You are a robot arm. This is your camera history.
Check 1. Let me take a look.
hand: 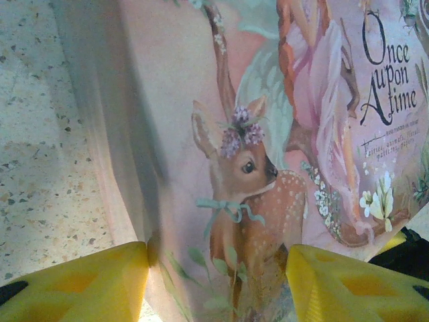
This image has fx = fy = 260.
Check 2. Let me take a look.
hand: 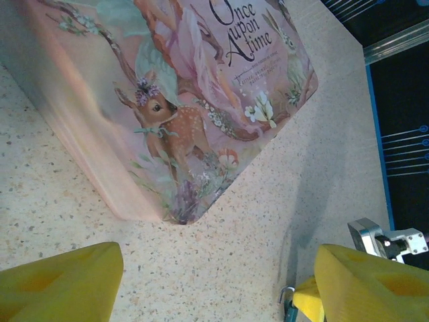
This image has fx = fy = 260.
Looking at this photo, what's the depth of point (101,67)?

13 cm.

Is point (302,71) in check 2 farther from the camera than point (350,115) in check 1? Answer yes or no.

Yes.

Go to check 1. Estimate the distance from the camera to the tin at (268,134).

8 cm.

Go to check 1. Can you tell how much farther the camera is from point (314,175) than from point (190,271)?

2 cm.

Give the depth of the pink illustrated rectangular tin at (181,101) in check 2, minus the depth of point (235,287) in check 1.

8 cm.

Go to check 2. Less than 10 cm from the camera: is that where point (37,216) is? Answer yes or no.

No.

